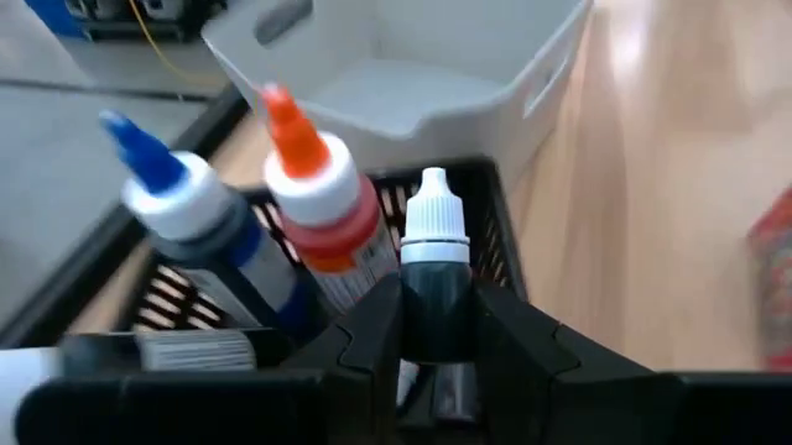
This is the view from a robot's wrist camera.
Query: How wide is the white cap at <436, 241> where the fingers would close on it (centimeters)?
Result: 1.5 cm
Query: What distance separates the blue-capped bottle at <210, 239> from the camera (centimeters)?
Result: 13.5 cm
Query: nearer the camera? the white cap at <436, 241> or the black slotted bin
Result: The white cap
